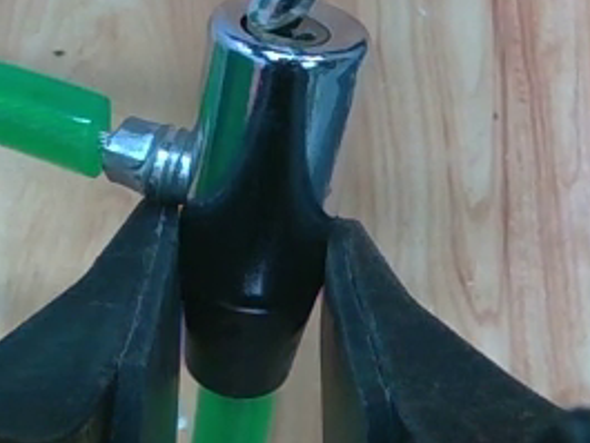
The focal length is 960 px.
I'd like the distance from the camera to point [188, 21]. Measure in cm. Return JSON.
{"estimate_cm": 25.3}
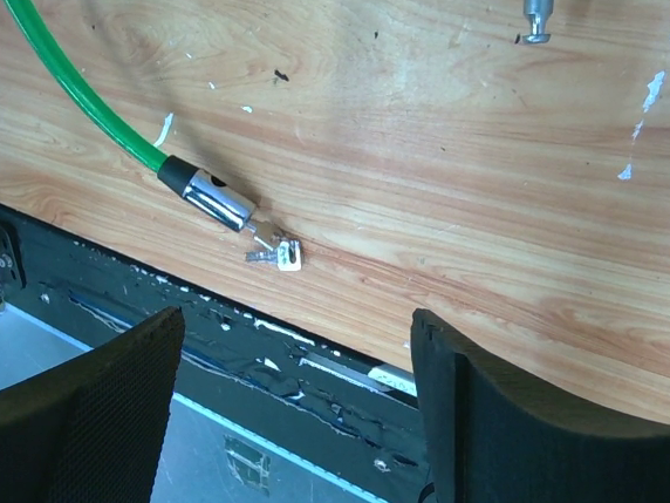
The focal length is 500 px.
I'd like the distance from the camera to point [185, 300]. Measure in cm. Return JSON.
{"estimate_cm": 38.2}
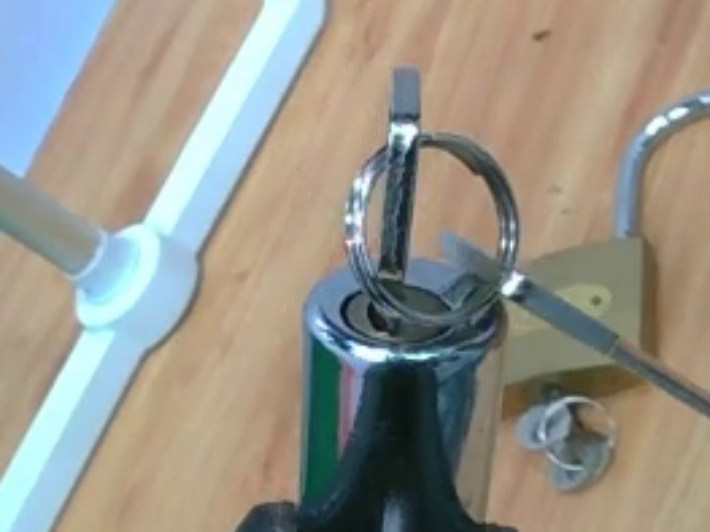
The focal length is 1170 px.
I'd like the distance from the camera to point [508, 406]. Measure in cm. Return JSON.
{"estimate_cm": 37.9}
